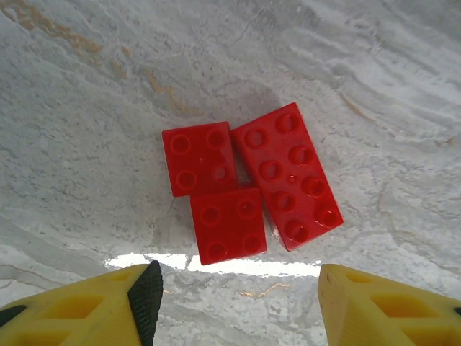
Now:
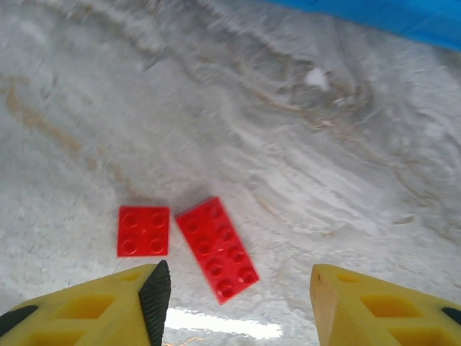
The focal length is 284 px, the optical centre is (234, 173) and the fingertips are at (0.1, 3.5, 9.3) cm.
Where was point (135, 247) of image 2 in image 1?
[192, 179]
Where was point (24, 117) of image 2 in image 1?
[19, 15]
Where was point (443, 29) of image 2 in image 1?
out of view
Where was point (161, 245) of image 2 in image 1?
[225, 172]
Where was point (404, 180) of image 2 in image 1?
out of view
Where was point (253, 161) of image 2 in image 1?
[335, 46]
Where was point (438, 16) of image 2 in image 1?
out of view
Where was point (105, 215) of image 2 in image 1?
[147, 138]
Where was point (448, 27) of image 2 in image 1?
out of view
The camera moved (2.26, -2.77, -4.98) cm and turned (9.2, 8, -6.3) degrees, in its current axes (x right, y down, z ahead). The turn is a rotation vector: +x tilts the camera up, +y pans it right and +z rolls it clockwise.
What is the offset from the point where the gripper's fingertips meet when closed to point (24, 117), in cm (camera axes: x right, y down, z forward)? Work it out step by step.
In image 1: (19, 15)
Lens distortion: small
With the camera's turn undone = (19, 15) rotated by (-9.2, -8, 6.3) degrees = (-11, 31)
Shift in y = 31 - 117 = -86 px
Pixels from centre = 31 - 173 = -142 px
Depth = (focal length * move down - pixels from centre * move ahead) / shift = (284 * (-2.77) - (-142) * (-4.98)) / (-86) = (-786.68 - 707.16) / (-86) = -1493.84 / (-86) = 17.4 cm
Right of the camera ≈ -13.1 cm
Down from the camera ≈ -3.4 cm
From the fingertips = (right, down, depth) - fingertips = (-13.1, -3.4, 17.4) - (0.1, 3.5, 9.3) = (-13.2, -6.9, 8.1) cm
Is that point where the fingertips would close? no
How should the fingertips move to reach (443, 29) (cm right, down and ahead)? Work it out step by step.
In image 1: out of view, so can't triangulate
Depth ≈ 22.3 cm
Right of the camera ≈ 16.7 cm
Down from the camera ≈ -11.4 cm
From the fingertips = (right, down, depth) - fingertips = (16.7, -11.4, 22.3) - (0.1, 3.5, 9.3) = (16.6, -14.9, 13.0) cm
Is that point where the fingertips would close? no
